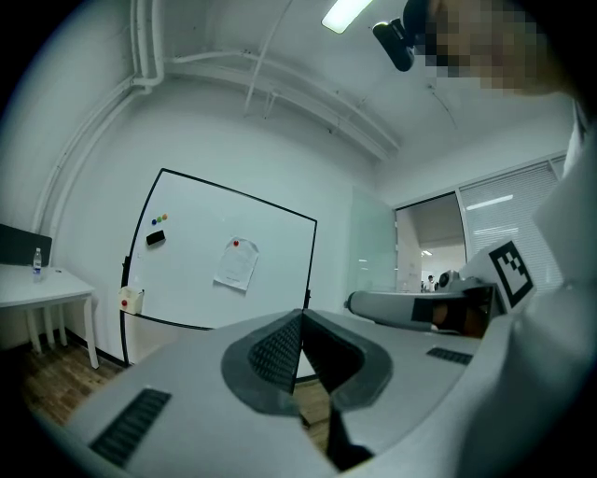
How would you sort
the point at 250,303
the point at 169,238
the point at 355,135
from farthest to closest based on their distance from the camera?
the point at 355,135 → the point at 250,303 → the point at 169,238

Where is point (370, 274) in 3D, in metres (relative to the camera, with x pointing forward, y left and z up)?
(1.499, -0.822, -0.421)

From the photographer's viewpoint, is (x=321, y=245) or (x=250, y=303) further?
(x=321, y=245)

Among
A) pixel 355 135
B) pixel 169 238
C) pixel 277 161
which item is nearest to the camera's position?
pixel 169 238

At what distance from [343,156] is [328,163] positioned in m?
0.416

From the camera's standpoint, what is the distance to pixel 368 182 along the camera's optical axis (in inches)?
81.05

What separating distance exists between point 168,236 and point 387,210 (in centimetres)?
229.7

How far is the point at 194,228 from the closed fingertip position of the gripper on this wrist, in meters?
0.833

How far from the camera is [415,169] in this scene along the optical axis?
1.502 metres

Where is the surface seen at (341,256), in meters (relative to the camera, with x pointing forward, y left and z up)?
(1.522, -0.470, -0.197)

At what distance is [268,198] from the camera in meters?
1.253

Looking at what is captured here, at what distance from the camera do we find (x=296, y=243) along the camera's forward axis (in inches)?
39.66

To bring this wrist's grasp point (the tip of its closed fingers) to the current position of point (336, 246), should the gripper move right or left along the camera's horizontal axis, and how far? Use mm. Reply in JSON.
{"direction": "right", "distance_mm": 393}

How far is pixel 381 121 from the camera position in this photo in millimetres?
1542

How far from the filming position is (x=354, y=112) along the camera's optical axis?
1446 mm

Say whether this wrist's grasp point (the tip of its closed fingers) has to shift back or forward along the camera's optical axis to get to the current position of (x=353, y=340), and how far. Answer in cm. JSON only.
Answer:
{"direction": "back", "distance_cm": 5.0}

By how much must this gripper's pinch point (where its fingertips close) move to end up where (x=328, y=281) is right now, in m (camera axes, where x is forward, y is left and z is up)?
(1.282, -0.291, -0.387)

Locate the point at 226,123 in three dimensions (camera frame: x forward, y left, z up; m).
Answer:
(1.157, 0.784, 1.230)

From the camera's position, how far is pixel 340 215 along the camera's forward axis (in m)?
1.620

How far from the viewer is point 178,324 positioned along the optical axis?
0.570 meters

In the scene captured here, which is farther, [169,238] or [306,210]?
[306,210]

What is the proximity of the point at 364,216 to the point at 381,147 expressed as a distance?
4.348ft

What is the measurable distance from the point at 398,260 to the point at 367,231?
2.018 feet

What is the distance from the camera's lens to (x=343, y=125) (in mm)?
1576

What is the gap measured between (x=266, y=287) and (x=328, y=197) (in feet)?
3.967

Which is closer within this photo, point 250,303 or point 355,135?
point 250,303

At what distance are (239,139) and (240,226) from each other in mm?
1050
